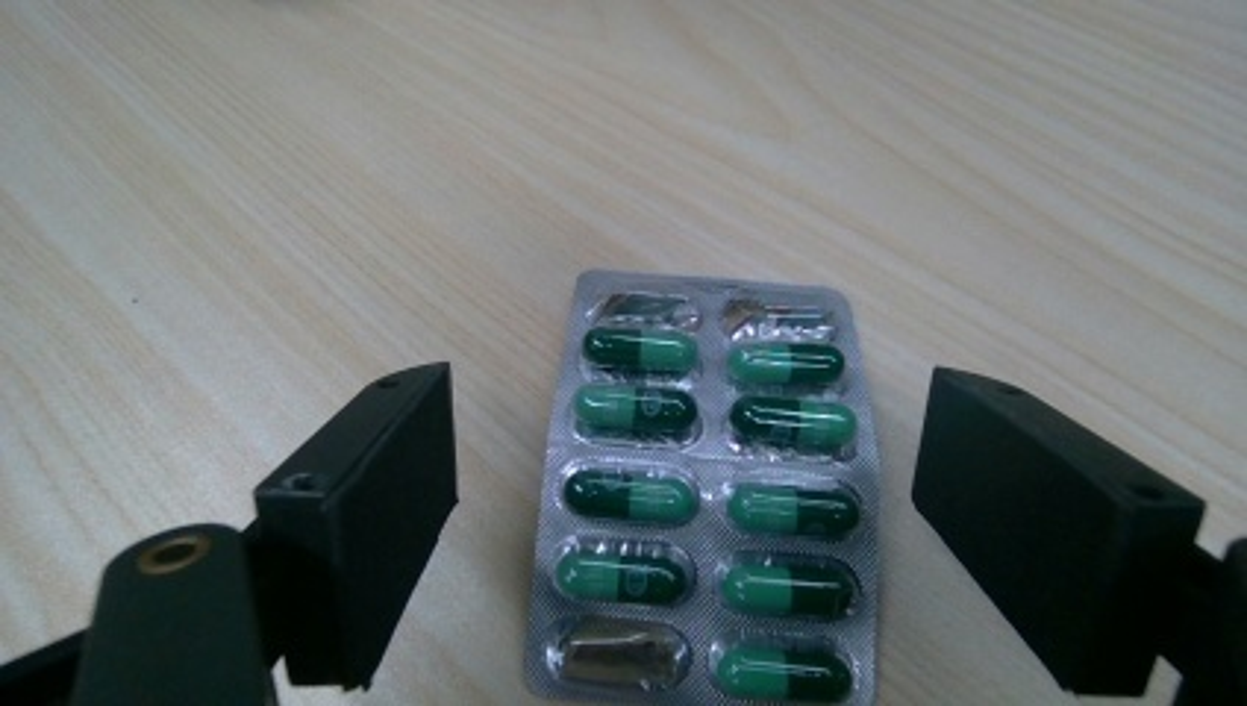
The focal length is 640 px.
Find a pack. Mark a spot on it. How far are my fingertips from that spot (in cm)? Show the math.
Where the fingertips would meet: pixel (673, 390), depth ≈ 11.2 cm
Pack: pixel (707, 486), depth ≈ 10.4 cm
Forward = object depth - fingertip depth = 10.4 - 11.2 = -0.8 cm
Right of the fingertips ≈ 0.5 cm
Down from the fingertips ≈ 1.5 cm
Straight-line distance = √(forward² + right² + down²) = √((-0.8)² + 0.5² + 1.5²) = 1.8 cm
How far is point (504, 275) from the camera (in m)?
0.134
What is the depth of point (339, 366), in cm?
12.5
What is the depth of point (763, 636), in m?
0.099
